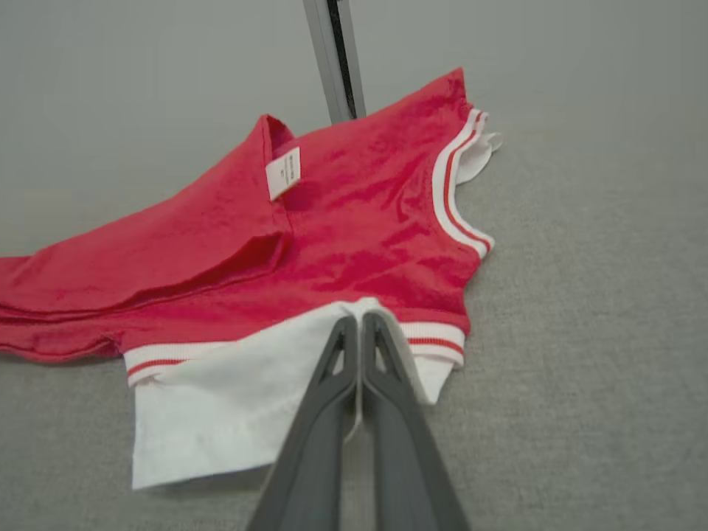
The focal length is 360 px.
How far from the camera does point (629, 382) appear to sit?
0.138 metres

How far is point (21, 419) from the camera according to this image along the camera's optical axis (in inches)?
6.94

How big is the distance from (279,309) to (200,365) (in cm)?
4.7

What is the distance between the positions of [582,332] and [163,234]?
9.42 inches

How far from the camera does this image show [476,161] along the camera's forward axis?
266 mm

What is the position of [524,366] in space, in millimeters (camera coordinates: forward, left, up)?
(150, -70, -42)

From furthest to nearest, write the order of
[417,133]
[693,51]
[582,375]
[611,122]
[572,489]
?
[693,51] → [611,122] → [417,133] → [582,375] → [572,489]

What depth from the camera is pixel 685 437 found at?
12.1 centimetres

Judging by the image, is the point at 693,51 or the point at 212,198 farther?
the point at 693,51

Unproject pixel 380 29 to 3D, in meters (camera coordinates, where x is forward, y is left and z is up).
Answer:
(0.555, -0.040, 0.364)

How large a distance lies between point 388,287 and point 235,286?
86mm

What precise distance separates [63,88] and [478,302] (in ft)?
2.610

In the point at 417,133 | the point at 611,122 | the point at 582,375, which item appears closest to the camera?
the point at 582,375

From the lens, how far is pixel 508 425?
5.31 inches

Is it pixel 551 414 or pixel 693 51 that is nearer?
pixel 551 414

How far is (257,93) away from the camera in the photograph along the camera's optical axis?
61.9 centimetres

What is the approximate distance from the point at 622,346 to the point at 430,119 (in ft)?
0.592

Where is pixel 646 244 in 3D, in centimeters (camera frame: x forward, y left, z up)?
(18.7, -15.3, 1.1)

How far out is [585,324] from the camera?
0.521ft

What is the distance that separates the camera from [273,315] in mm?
175

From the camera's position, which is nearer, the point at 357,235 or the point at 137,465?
the point at 137,465

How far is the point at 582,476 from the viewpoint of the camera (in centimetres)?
11.9

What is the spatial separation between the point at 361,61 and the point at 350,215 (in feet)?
1.535
